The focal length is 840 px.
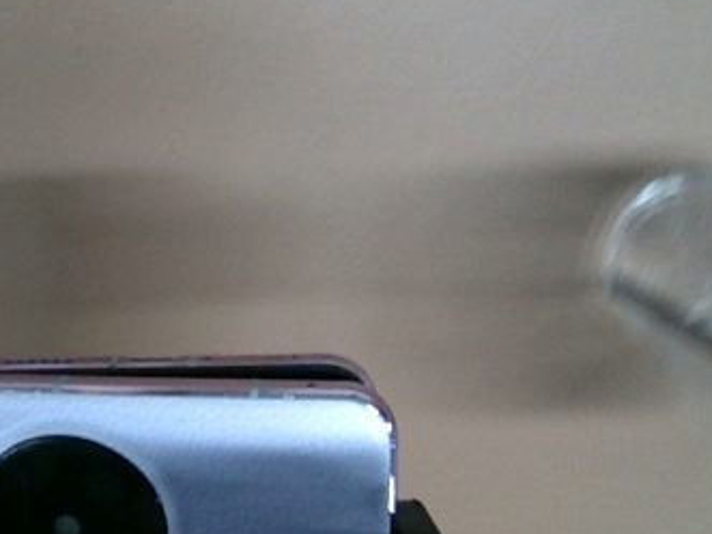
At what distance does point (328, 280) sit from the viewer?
0.930 feet

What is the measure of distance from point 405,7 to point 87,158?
10.8 centimetres

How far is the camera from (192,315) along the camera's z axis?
0.920 ft

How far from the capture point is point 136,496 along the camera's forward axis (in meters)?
0.125

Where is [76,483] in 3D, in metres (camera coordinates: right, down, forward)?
(-0.043, 0.033, 0.124)

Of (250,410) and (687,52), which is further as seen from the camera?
(687,52)

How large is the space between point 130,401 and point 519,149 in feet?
0.607

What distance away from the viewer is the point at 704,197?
29.4 cm

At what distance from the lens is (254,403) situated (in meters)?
0.124

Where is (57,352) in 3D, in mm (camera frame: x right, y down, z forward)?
(-103, 30, 278)

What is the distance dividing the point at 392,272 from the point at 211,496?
0.166 metres

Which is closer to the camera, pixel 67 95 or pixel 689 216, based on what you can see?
pixel 67 95

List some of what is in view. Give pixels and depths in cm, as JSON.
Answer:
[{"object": "phone", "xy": [171, 528], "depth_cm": 12.8}]

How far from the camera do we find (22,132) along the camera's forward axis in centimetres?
24.5

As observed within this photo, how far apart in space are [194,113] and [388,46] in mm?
63

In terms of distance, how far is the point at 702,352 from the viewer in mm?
320

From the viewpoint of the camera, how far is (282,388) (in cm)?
12.6

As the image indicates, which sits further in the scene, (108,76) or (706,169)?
(706,169)
